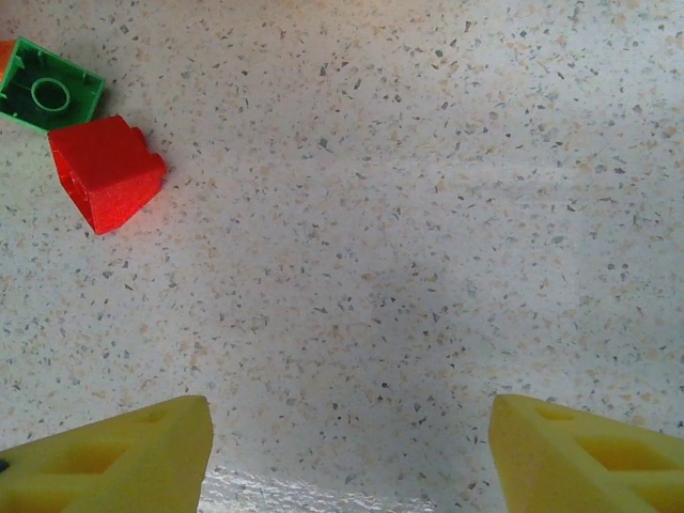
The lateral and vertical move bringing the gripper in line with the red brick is 93 millimetres to the left and 32 millimetres up.
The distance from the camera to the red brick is 159 millimetres.
